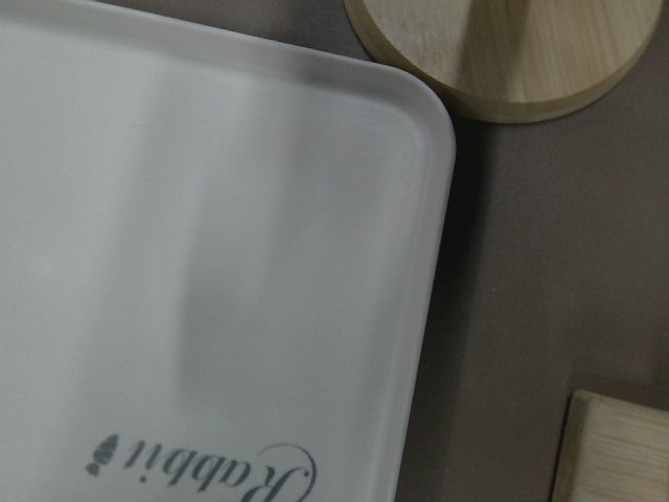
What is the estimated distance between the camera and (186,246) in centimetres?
19.9

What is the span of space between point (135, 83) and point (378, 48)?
10.6 cm

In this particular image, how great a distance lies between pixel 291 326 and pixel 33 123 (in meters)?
0.14

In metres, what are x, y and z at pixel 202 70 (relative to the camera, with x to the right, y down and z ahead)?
(-0.058, -0.078, 0.210)

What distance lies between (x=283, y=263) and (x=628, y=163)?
0.515 feet

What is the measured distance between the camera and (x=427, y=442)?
7.60 inches

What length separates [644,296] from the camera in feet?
0.67

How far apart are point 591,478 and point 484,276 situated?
85 millimetres

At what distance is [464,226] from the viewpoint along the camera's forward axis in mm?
206

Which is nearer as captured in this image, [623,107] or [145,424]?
[145,424]

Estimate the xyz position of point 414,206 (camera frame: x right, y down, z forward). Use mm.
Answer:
(33, -18, 204)

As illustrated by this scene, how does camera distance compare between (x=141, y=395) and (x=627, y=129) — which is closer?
(x=141, y=395)

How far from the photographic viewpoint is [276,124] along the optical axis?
20.7cm

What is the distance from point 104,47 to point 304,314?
14.6 centimetres

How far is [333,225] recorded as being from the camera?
0.663ft

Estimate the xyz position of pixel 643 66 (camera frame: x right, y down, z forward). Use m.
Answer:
(0.140, -0.083, 0.219)

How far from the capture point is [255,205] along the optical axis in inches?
7.95

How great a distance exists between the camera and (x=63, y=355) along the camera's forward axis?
19.1 cm

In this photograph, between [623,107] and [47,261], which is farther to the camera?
[623,107]

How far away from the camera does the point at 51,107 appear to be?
20.5 centimetres

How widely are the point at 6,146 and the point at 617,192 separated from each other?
261 mm
